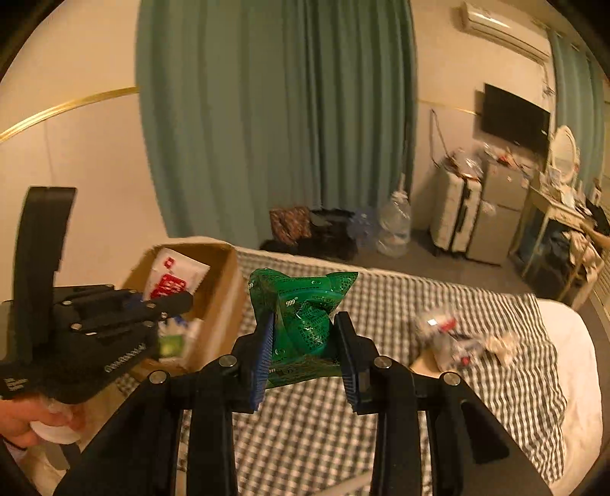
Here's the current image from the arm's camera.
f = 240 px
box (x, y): (x=214, y=305)
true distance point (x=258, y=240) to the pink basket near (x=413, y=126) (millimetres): no pink basket in this image
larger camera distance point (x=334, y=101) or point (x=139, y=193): point (x=334, y=101)
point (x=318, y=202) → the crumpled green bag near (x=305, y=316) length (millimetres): 2158
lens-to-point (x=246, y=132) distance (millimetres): 1112
